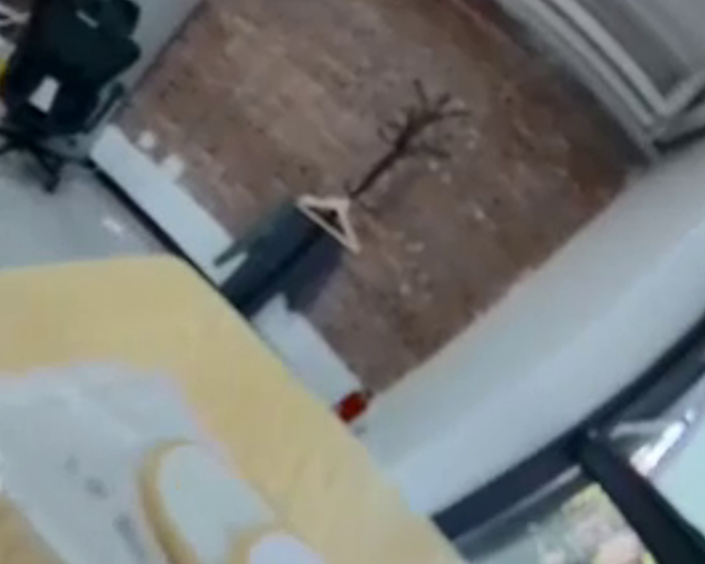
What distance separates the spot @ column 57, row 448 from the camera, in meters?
The estimated depth of the spot @ column 57, row 448 from the camera is 0.12 metres.
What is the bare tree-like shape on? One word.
Wall
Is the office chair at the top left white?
No, the office chair at the top left is black.
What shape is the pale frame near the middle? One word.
Triangle
